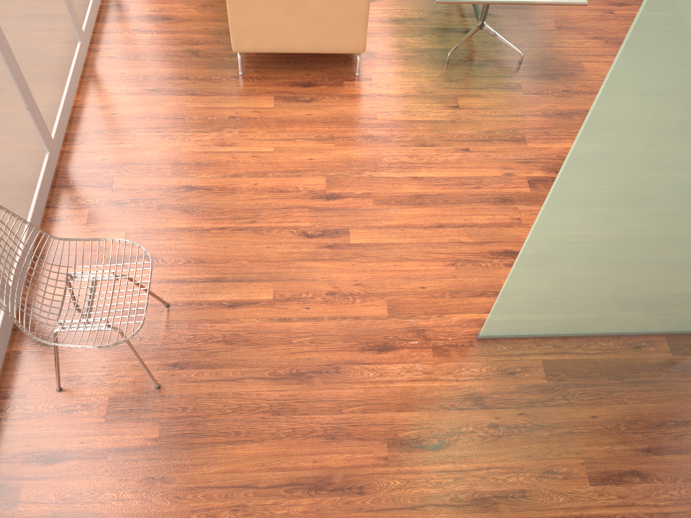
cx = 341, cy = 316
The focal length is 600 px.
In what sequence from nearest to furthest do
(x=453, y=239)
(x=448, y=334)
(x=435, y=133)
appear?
(x=448, y=334) → (x=453, y=239) → (x=435, y=133)

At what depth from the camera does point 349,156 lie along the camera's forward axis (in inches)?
142

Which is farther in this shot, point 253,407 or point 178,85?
point 178,85

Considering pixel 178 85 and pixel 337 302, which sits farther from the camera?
pixel 178 85

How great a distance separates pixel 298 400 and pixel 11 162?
1.81 metres

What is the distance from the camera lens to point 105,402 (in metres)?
2.71

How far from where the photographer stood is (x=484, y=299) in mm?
3110

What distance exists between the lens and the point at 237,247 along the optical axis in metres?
3.21

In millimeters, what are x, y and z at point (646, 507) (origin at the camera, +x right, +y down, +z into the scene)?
(1322, 826, 2577)

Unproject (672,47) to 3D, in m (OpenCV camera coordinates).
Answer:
(0.91, -0.74, 1.63)

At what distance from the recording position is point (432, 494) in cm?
256

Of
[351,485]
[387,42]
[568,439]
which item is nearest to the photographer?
[351,485]

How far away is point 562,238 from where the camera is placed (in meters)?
2.32

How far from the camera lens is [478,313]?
3062mm

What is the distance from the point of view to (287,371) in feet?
9.30

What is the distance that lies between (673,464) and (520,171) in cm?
185

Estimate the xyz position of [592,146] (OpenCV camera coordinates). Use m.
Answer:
(0.81, -0.55, 1.92)

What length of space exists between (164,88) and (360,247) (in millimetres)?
1768

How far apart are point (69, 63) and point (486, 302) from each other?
2.92 m

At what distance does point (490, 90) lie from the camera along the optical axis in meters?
4.02

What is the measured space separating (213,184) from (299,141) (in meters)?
0.62

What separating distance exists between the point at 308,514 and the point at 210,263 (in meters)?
1.40
